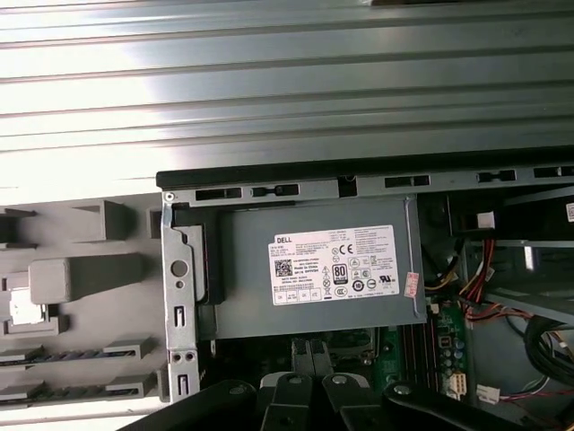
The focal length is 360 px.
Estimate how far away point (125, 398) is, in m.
0.34
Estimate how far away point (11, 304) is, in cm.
35.0
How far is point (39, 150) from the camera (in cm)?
38.0
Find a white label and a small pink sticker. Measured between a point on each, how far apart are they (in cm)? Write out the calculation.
White label: pixel (342, 264), depth ≈ 21.7 cm
Small pink sticker: pixel (411, 286), depth ≈ 21.7 cm
Offset in the image plane ≈ 4.5 cm
Depth offset = 21.7 - 21.7 = 0.0 cm
Total distance = √(offset in the image plane² + depth offset²) = √(4.5² + 0.0²) = 4.5 cm
